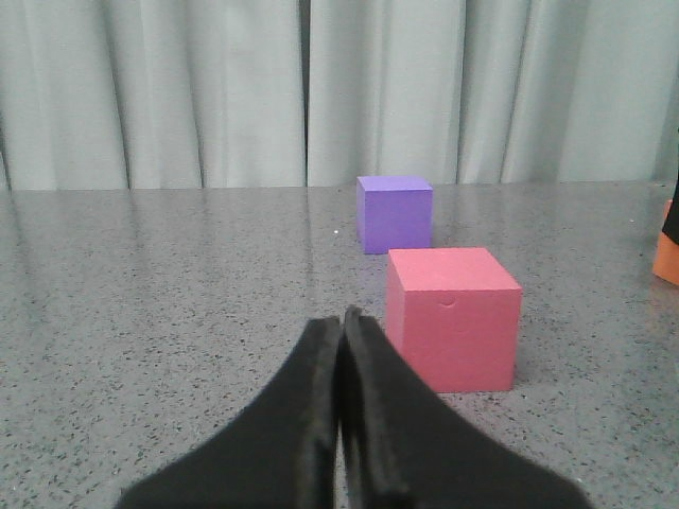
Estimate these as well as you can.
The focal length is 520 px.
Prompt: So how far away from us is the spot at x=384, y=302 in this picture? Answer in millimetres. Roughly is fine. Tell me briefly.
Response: Somewhere near 382 mm.

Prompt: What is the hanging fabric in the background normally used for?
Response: Blocking light or giving privacy

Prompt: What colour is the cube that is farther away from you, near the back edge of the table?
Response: Purple

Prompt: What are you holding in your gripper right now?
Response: Nothing

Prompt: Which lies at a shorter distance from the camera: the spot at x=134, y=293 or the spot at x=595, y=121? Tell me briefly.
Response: The spot at x=134, y=293 sits closer.

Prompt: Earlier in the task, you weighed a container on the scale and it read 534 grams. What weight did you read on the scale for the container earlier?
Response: 534 grams

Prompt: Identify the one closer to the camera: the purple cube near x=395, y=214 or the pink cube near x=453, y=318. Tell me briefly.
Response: The nearer one is the pink cube.

